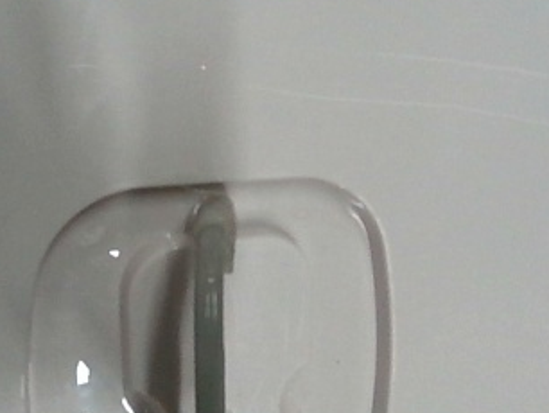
Q1. Give me the depth of pixel column 456, row 261. Tell me briefly.
A1. Looks like 0.200 m.

Q2. Between the thin grey handle at column 210, row 304 and pixel column 262, row 140, how far is it? Tell me briefly.
A2. 0.041 m or so.

Q3. Is it the case that the thin grey handle at column 210, row 304 lies farther from the camera than pixel column 264, row 383?
A3. no

